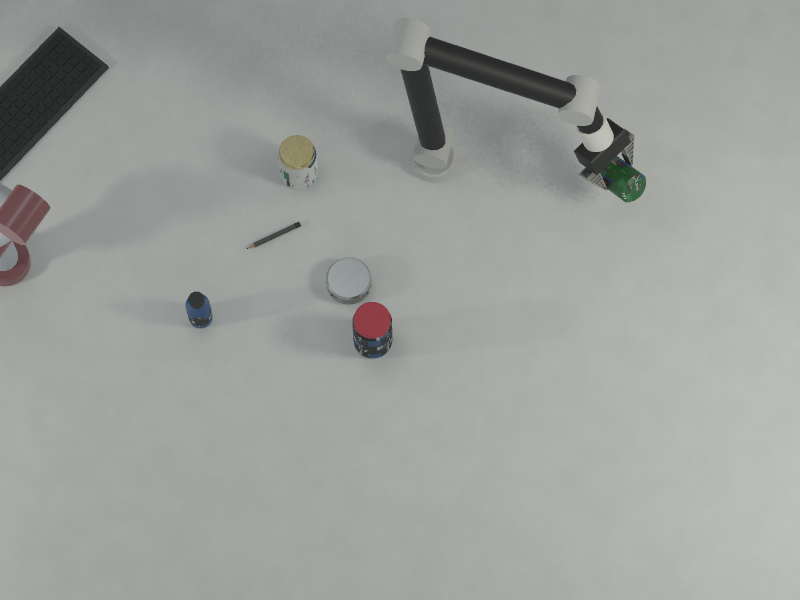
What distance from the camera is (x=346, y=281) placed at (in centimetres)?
445.5

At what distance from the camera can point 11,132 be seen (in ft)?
15.00

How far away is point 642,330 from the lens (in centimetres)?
446.2

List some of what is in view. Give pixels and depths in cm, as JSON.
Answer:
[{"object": "pencil", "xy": [275, 235], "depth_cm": 451.1}, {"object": "jar", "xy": [623, 180], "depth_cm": 436.3}]

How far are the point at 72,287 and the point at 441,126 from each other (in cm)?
76.0

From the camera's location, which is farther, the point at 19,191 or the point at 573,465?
the point at 573,465

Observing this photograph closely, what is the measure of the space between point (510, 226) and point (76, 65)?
89.7 cm

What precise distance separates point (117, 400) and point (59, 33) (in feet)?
2.46

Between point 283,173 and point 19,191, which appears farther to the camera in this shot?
point 283,173

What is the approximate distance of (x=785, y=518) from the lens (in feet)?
14.27

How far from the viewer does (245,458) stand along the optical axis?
4383mm

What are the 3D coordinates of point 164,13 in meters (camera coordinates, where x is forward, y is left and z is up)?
(4.667, 0.461, 0.561)

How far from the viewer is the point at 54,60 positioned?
15.148 ft

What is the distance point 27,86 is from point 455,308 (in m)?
0.94

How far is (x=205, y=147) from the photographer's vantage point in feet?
15.02

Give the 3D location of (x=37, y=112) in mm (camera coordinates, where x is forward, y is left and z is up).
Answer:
(4586, 697, 360)

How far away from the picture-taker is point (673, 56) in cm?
463.9

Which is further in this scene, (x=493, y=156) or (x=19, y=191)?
(x=493, y=156)
